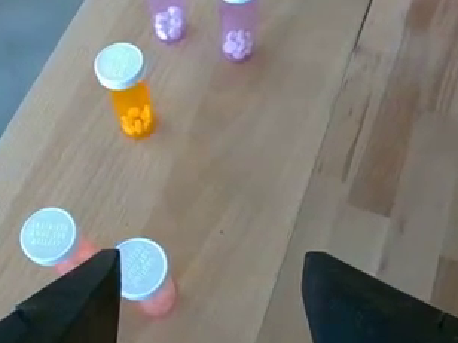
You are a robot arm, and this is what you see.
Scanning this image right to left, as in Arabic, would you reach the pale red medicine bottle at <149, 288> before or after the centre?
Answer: after
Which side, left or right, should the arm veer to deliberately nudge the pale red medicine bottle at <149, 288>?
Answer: left
